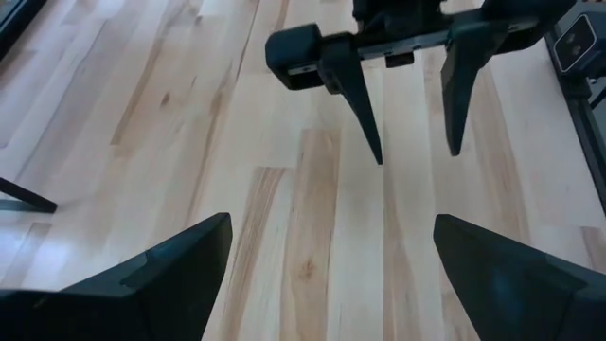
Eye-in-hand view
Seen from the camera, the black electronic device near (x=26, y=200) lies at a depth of 30.3 cm.
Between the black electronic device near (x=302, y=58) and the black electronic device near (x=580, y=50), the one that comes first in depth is the black electronic device near (x=302, y=58).
